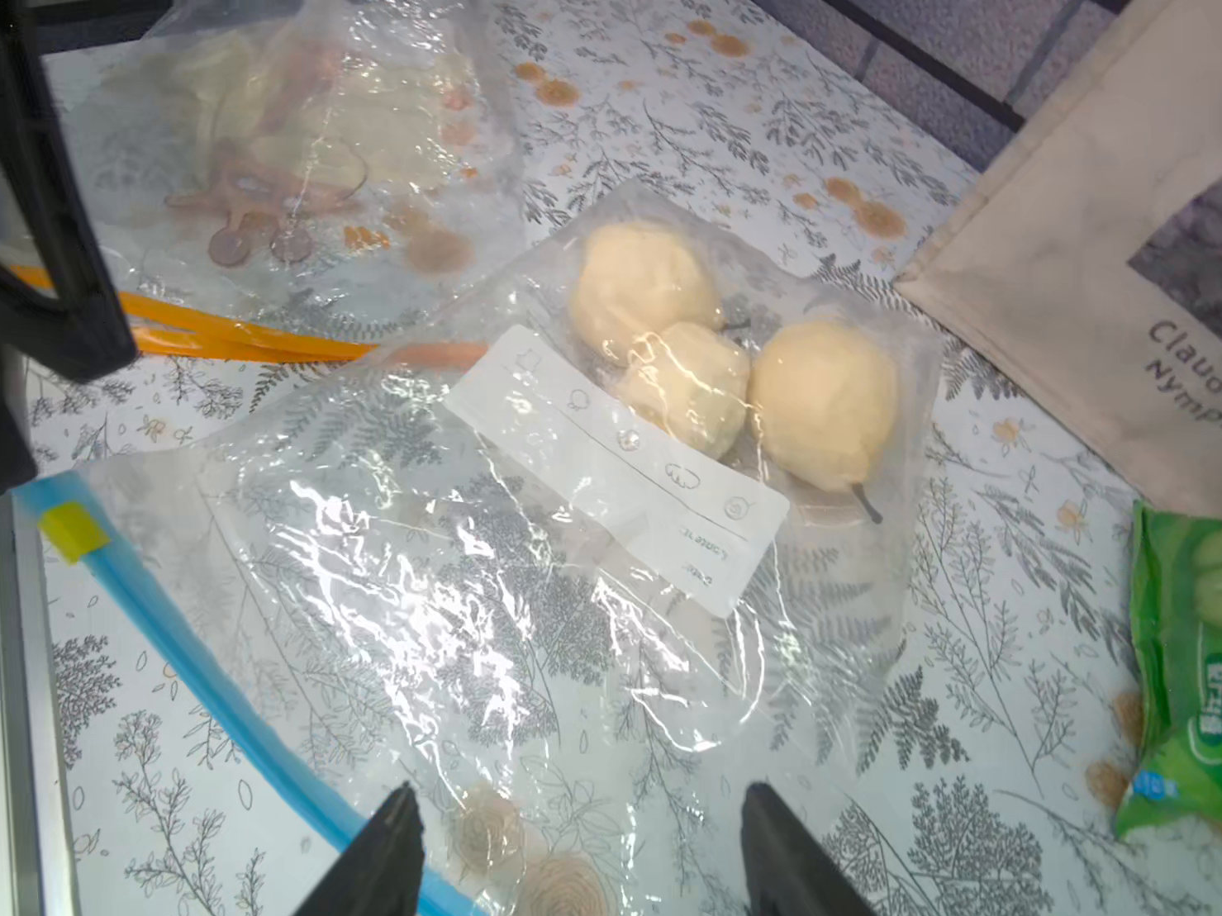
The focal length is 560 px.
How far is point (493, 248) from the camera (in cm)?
39.0
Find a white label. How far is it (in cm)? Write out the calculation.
Location: (614, 467)
Edge pixels: (582, 512), (644, 419)
Span in the image = √((644 − 582)² + (512 − 419)²) = 112 px
Real span ≈ 5.9 cm
Depth = focal length × real span / span in the image = 560 × 5.9 / 112 = 29.5 cm
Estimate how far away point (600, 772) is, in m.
0.237
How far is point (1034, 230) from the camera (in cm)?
33.2
